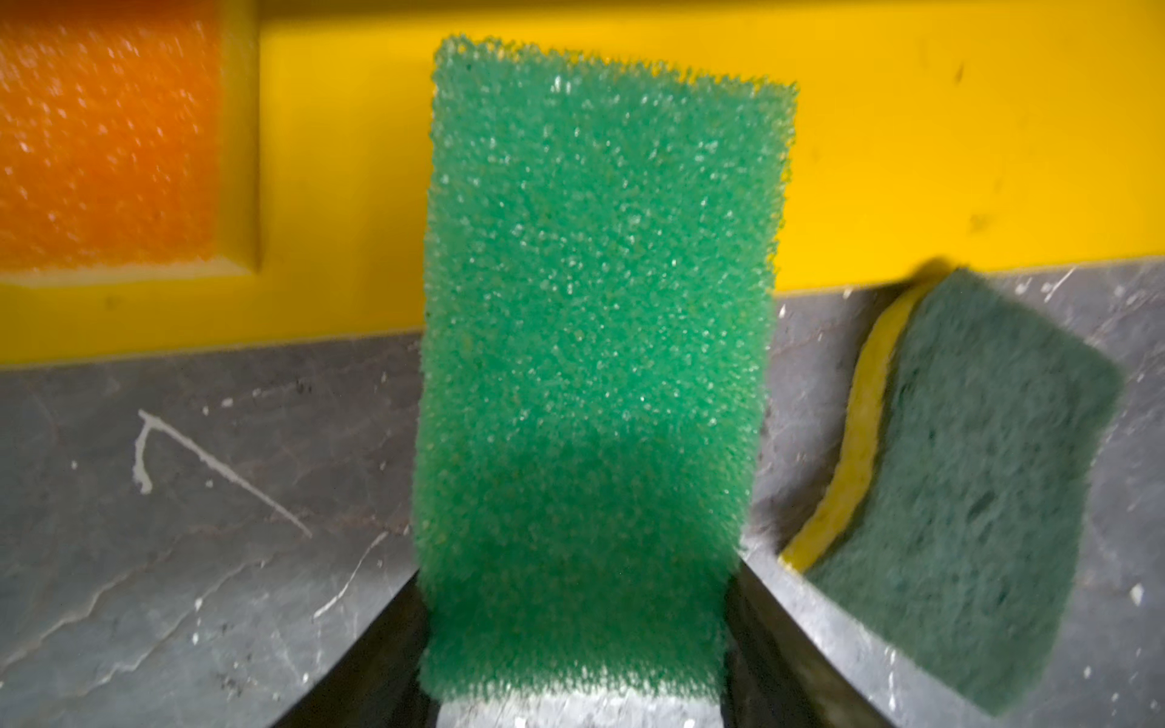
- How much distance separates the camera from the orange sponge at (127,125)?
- ~11.5 centimetres
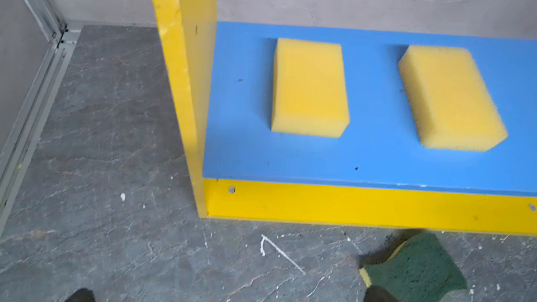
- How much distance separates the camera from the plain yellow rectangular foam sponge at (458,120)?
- ~27.8 centimetres
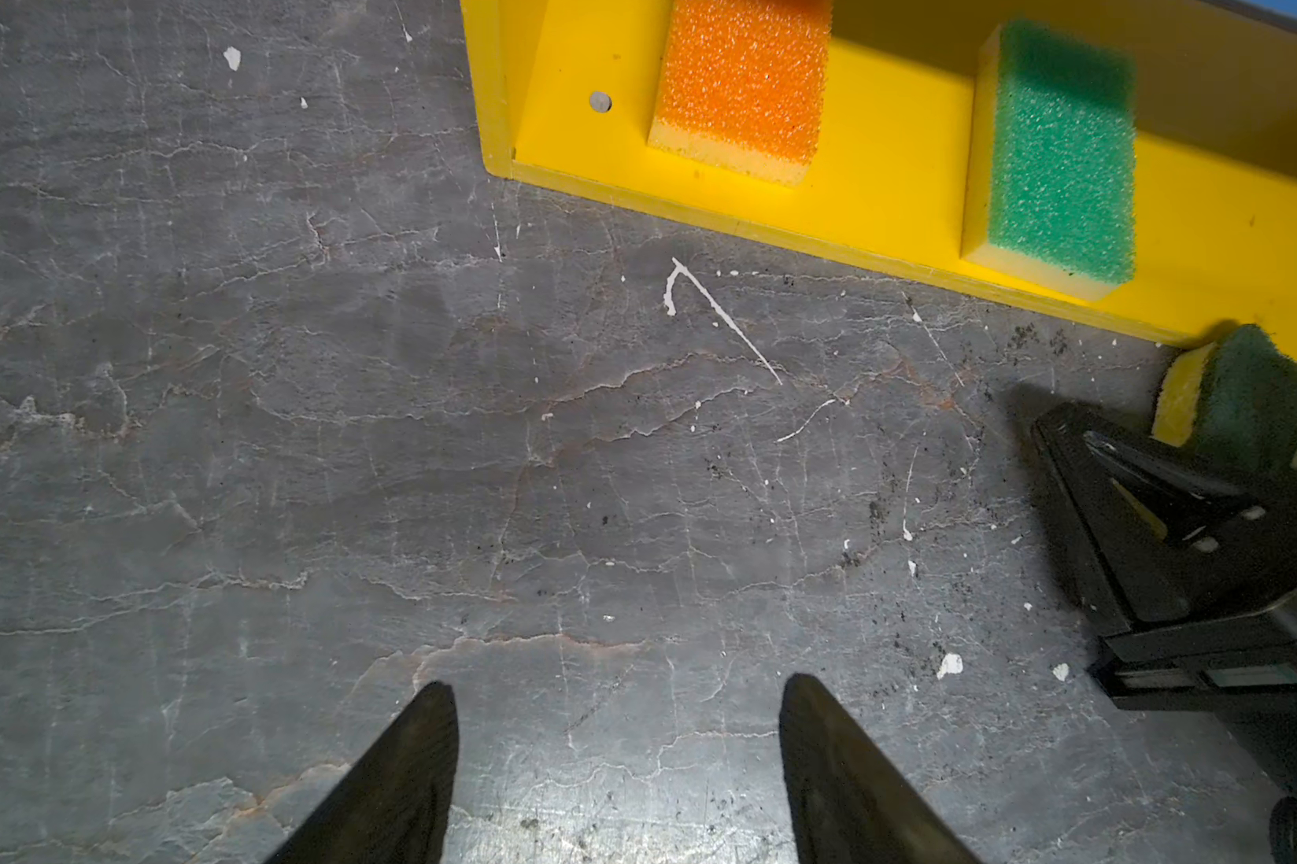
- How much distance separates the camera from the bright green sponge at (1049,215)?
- ~23.0 centimetres
